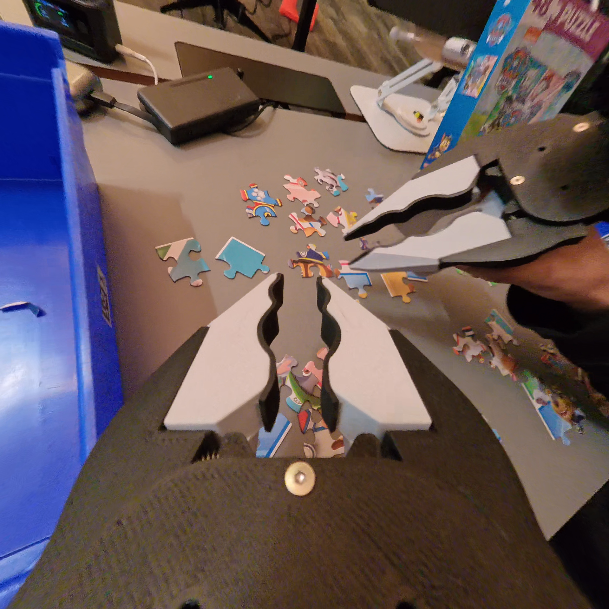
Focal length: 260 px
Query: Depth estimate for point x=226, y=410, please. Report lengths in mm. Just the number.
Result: 67
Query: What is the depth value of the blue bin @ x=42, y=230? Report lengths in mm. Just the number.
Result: 203
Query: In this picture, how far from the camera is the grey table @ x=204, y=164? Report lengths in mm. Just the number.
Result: 287
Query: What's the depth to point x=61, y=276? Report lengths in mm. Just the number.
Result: 195
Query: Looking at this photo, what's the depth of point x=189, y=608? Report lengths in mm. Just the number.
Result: 37
